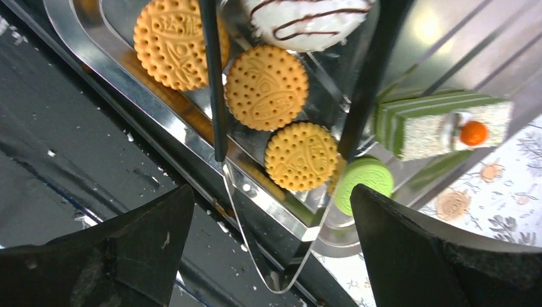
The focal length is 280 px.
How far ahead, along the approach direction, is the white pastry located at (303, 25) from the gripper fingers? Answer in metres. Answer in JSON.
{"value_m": 0.046}
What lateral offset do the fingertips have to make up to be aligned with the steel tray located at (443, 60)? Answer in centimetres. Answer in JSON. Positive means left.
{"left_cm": -10.8}
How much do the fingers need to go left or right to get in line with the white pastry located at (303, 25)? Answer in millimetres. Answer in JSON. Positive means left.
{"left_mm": -15}
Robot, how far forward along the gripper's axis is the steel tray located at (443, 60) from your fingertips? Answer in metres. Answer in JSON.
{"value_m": 0.077}
